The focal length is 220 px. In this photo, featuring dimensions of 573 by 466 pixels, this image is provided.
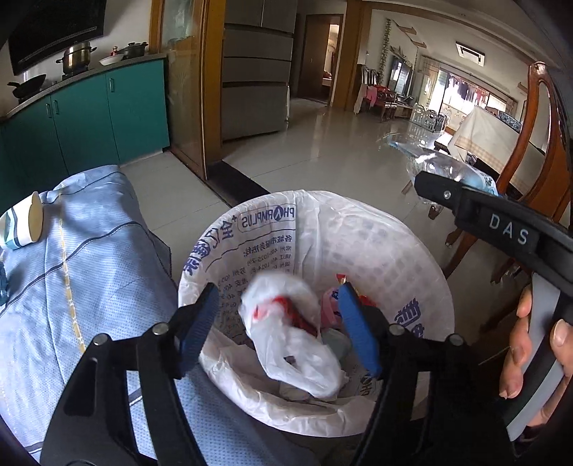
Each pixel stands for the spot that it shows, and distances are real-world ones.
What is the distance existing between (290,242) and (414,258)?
0.174 metres

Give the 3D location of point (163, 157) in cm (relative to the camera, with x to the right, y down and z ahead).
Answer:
(-86.4, -55.6, 144.0)

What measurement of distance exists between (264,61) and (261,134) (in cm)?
70.3

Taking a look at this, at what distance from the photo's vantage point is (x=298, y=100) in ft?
12.465

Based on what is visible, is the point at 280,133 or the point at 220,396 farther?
the point at 280,133

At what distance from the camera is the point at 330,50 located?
11.896 feet

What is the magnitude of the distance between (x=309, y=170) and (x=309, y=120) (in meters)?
1.535

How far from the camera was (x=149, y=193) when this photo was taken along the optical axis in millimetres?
1091

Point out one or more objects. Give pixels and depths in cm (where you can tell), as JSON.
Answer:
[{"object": "paper cup", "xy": [25, 226]}, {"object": "blue striped cloth", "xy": [90, 258], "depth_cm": 14.8}, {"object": "crumpled white plastic bag", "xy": [294, 333]}, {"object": "white printed bag", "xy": [376, 229], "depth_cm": 28.3}, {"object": "packet", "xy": [448, 169]}]

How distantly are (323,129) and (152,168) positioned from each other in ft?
6.085

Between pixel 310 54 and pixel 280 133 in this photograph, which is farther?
pixel 310 54

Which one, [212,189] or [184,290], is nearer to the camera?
[184,290]

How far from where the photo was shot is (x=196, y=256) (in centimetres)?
18.6

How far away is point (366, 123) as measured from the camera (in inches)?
117.27

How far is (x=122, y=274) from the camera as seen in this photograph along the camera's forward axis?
5.66 inches

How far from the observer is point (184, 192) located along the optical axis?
3.647ft

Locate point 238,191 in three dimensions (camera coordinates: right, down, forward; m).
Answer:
(-0.207, -0.206, 1.138)

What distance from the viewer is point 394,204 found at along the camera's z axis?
4.067 feet
